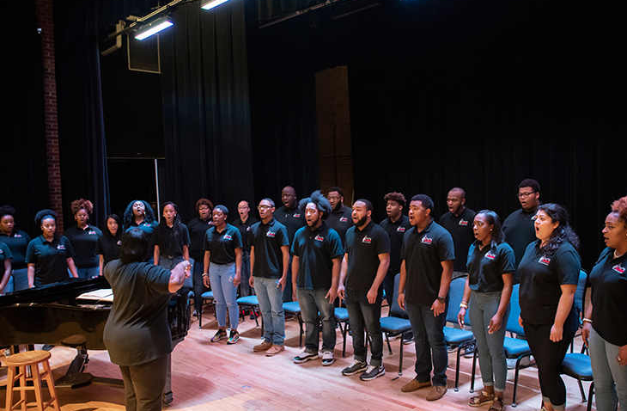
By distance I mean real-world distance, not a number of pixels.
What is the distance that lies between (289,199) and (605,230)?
174 inches

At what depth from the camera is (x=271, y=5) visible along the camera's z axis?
643 cm

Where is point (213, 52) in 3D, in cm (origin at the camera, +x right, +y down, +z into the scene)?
(-149, -229, 807)

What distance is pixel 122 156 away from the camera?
9680 millimetres

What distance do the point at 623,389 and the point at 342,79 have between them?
799 centimetres

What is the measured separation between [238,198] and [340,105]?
328 centimetres

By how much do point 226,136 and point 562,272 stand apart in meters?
5.71

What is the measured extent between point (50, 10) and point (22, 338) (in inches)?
281

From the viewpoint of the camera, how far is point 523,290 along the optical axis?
349 centimetres

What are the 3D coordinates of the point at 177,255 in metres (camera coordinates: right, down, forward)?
(-1.66, 0.62, 6.52)

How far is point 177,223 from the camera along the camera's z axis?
6.56 m

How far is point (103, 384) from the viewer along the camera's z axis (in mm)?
4798

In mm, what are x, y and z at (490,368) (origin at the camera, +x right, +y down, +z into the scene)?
(1357, 1251, 4003)

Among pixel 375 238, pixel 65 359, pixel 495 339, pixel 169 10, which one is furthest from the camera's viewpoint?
pixel 169 10

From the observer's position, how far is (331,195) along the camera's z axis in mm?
6753

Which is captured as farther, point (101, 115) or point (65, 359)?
point (101, 115)

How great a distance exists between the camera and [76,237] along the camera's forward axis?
261 inches

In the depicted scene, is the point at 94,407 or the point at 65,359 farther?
the point at 65,359

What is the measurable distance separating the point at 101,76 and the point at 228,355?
6.20 m

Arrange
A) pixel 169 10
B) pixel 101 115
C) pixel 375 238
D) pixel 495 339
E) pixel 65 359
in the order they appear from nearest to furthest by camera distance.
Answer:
pixel 495 339 → pixel 375 238 → pixel 65 359 → pixel 169 10 → pixel 101 115

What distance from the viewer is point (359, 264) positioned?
4.66 meters

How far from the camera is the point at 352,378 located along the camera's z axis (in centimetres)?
471
